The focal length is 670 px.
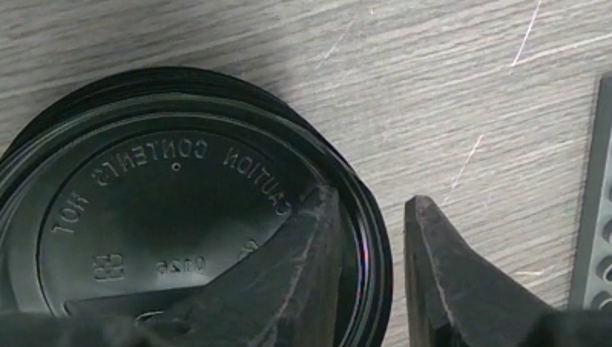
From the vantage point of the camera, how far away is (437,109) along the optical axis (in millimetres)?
205

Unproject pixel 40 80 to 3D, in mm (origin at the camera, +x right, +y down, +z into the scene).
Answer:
(-66, -24, 175)

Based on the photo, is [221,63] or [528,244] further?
[528,244]

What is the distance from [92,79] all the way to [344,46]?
0.223 feet

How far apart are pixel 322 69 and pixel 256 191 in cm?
5.9

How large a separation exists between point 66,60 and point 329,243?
0.090m

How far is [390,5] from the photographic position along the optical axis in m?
0.187

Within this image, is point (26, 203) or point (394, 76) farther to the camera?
point (394, 76)

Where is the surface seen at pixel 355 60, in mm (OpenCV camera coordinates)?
(15, -33, 192)

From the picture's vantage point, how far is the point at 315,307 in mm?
103

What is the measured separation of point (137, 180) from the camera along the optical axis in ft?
0.459

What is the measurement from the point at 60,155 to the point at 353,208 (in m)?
0.060

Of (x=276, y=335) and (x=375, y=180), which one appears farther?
(x=375, y=180)

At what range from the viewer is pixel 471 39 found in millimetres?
197

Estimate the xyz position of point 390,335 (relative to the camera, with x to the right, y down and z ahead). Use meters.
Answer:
(0.031, 0.058, 0.241)

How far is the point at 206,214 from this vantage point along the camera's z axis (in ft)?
0.477

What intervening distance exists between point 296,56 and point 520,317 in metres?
0.123

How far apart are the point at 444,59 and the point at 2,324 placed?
0.580ft

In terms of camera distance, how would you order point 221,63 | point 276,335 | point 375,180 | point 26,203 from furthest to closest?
point 375,180, point 221,63, point 26,203, point 276,335

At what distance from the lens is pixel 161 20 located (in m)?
0.175

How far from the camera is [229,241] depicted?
5.87 inches

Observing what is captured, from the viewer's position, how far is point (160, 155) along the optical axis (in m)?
0.139

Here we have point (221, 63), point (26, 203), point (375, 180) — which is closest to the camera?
point (26, 203)
